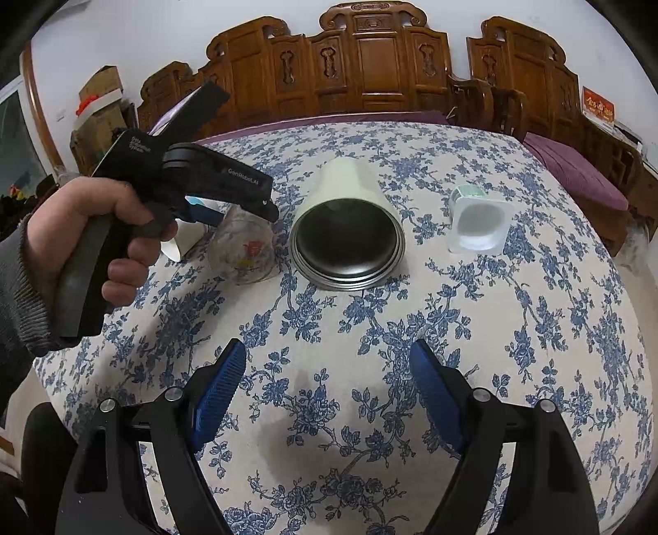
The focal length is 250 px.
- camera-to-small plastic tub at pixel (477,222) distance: 8.3 inches.
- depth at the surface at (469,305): 7.7 inches.
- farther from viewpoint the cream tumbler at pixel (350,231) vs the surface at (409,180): The surface at (409,180).
